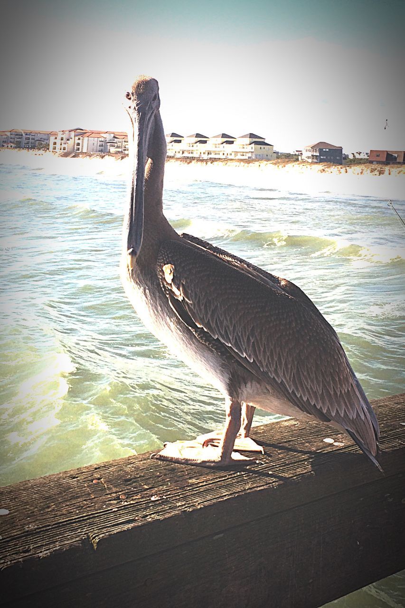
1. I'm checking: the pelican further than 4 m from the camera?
No.
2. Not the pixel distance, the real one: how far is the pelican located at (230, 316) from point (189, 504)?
About 0.39 m.
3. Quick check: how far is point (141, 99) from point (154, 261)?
About 0.29 m.
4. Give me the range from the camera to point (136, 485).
About 1.56 m.
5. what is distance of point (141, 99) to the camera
About 1.66 m.
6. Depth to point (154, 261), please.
About 1.74 m.
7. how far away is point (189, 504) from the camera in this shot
About 1.50 m.
